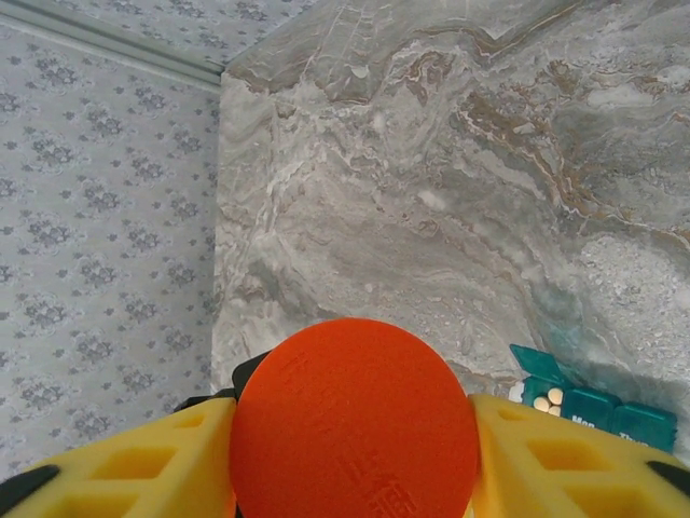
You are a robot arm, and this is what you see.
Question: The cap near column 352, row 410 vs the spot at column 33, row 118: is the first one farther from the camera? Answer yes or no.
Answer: no

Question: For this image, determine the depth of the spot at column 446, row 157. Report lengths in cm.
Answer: 37.5cm

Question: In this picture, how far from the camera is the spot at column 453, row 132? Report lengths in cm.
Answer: 37.1cm

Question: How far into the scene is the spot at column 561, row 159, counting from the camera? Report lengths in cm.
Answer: 30.3cm

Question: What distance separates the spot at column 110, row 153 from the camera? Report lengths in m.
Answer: 0.651m

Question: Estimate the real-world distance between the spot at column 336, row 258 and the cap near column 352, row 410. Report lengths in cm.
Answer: 39.8cm

